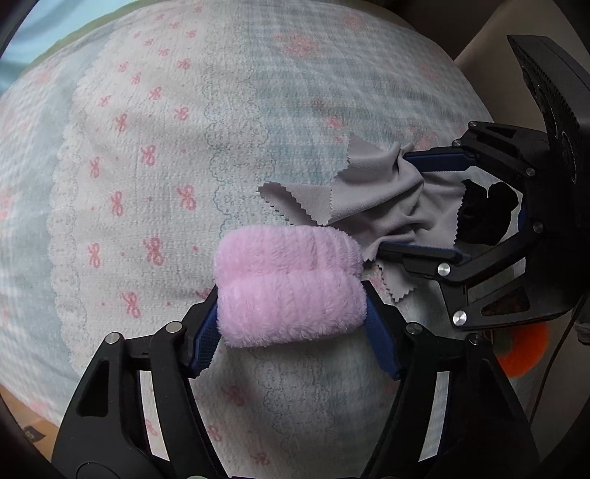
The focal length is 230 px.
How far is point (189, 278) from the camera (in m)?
0.110
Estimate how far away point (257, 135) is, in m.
0.133
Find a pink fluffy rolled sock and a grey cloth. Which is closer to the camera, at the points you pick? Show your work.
Pink fluffy rolled sock: pixel (288, 280), depth ≈ 8.9 cm
Grey cloth: pixel (369, 192), depth ≈ 13.6 cm
Depths: 8.9 < 13.6
Answer: pink fluffy rolled sock
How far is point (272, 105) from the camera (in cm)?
14.1
